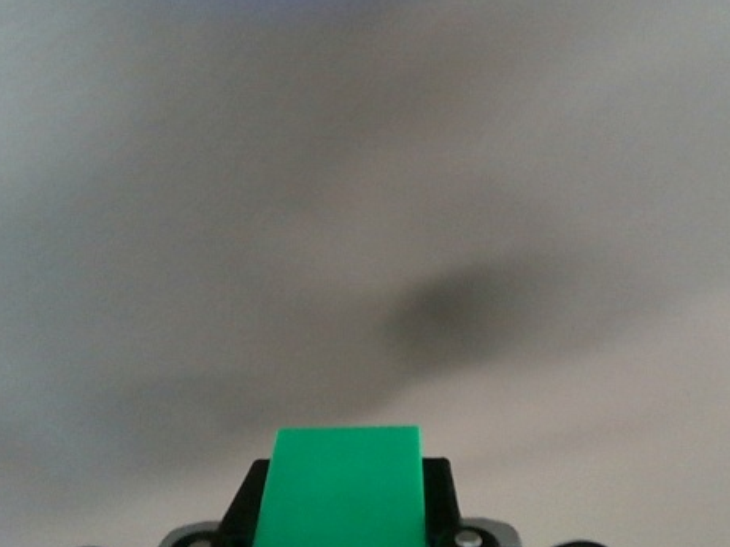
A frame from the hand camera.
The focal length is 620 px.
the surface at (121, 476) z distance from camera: 9.4 in
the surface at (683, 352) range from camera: 7.5 in
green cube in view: Yes
